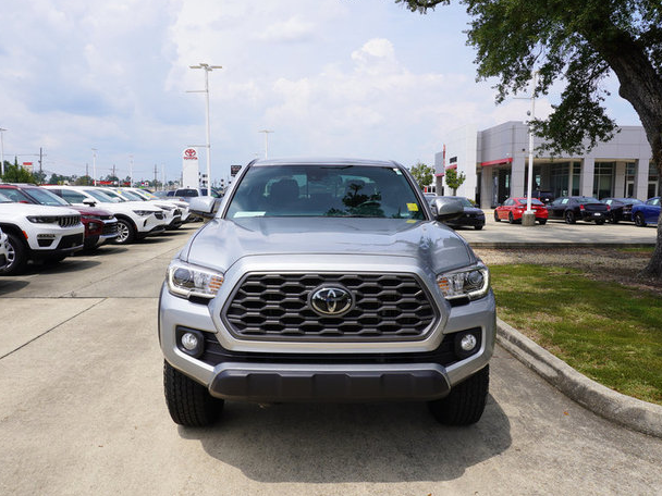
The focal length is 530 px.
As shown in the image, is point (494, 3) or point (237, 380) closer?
point (237, 380)

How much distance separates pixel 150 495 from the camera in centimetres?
274

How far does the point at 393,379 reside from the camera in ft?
9.04

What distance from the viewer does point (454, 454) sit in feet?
10.5

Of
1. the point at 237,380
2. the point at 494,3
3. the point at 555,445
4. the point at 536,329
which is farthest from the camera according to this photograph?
the point at 494,3

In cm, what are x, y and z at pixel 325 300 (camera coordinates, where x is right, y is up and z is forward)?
(-3, -28, 279)

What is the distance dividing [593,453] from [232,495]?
216 centimetres

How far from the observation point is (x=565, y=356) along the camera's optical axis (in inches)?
187

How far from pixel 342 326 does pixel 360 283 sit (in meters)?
0.25

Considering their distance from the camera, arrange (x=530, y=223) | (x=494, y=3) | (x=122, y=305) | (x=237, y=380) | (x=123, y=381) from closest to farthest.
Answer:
(x=237, y=380) < (x=123, y=381) < (x=122, y=305) < (x=494, y=3) < (x=530, y=223)

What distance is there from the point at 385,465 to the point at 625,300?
5469 mm

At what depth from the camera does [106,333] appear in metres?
5.79

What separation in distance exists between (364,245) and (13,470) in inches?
91.8

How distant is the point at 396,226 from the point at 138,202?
14325mm

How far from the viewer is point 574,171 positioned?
1962 inches

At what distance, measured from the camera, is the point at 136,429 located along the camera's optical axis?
3.49m

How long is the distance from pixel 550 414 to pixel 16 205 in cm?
967

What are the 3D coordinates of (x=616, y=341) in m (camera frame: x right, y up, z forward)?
(2.75, -0.90, 5.16)

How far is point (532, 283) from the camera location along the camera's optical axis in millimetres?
8622

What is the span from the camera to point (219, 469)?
3.00 m

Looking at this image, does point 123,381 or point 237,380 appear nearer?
point 237,380

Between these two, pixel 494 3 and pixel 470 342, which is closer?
pixel 470 342

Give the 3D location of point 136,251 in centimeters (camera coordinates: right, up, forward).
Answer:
(-503, -10, 1378)
